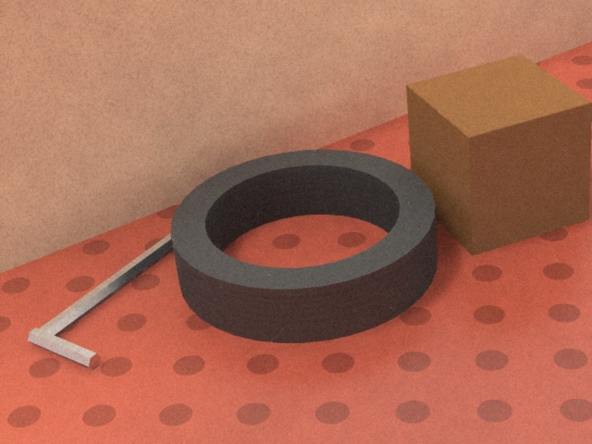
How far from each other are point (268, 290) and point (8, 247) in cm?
12.8

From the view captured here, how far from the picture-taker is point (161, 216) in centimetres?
54.4

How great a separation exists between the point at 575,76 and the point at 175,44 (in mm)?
214

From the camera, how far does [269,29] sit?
1.777ft

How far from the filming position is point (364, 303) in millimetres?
454

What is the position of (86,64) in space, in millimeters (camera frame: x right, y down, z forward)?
(-83, -63, 501)

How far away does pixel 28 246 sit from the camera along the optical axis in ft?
1.706

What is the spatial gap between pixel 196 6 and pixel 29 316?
0.470ft

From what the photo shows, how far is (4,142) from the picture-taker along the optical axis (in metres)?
0.495

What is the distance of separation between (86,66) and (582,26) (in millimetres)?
275

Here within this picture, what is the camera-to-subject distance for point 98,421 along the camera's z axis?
1.414 ft

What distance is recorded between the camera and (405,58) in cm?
59.0

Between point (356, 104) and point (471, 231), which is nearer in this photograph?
point (471, 231)

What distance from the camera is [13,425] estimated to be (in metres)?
0.434

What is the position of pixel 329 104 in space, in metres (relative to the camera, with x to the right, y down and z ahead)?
(0.015, -0.054, 0.576)

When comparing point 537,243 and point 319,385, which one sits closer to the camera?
point 319,385

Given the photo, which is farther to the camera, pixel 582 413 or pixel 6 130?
pixel 6 130
